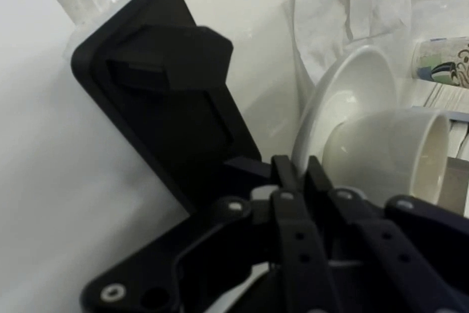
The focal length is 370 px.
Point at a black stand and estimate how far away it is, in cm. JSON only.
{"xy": [172, 111], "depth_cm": 18.6}
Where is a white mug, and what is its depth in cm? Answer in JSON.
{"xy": [370, 154], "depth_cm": 17.8}
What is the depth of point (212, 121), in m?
0.210
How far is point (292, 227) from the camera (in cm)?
10.2
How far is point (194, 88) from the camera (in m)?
0.145
